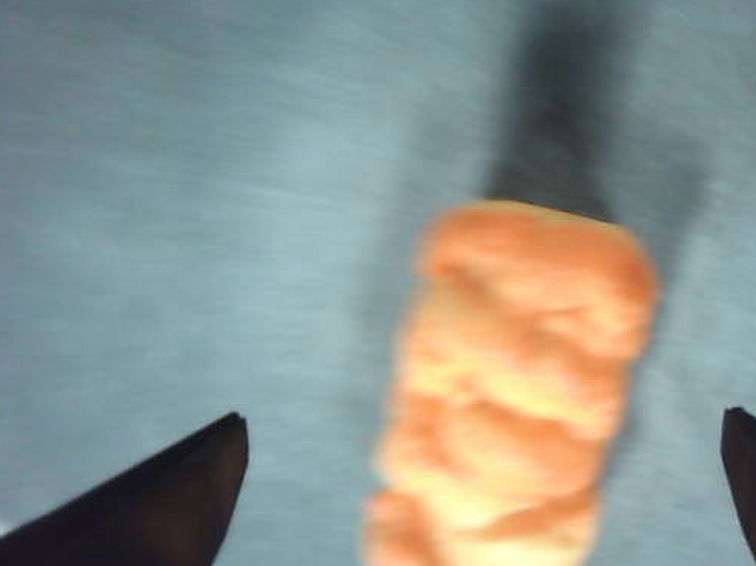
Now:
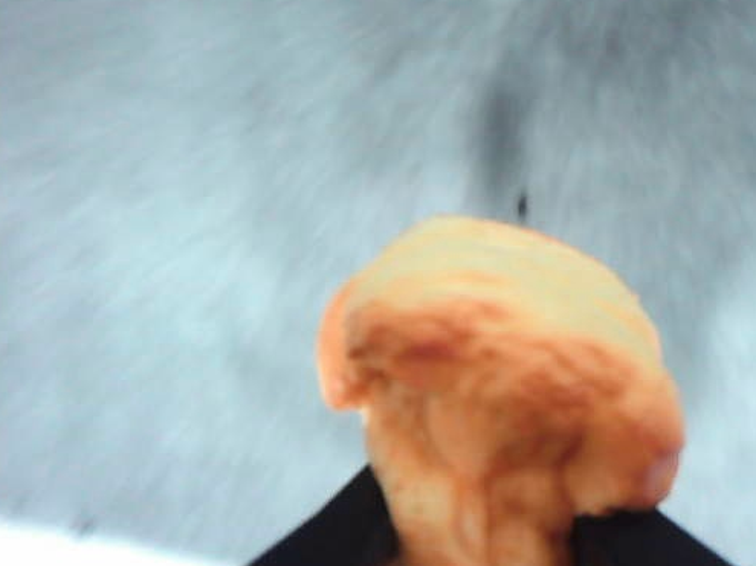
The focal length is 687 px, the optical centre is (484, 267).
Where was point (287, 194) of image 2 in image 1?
[336, 263]
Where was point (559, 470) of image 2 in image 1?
moved
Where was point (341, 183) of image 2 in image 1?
[378, 253]
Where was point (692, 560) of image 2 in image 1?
on the gripper
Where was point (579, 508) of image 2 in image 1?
on the gripper
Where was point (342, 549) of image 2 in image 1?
on the gripper
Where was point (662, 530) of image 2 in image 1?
on the gripper
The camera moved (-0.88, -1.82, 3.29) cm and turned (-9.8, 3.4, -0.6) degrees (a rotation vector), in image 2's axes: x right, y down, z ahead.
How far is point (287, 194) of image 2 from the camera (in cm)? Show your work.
Same point in image 1: (336, 263)
Lens distortion: small
Corrected for the turn = (336, 263) rotated by (9.8, -3.4, 0.6) degrees = (291, 141)
Shift in y = 141 − 194 = -53 px
Pixels from centre = 141 − 267 = -126 px
Depth = (focal length × move down − pixels from centre × move ahead) ÷ shift = (687 × (-1.82) − (-126) × 3.29) ÷ (-53) = (-1250.34 − (-414.54)) ÷ (-53) = -835.8 ÷ (-53) = 15.8 cm
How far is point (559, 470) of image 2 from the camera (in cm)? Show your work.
Same point in image 1: it moved, so can't triangulate
Depth by eye ≈ 8.1 cm
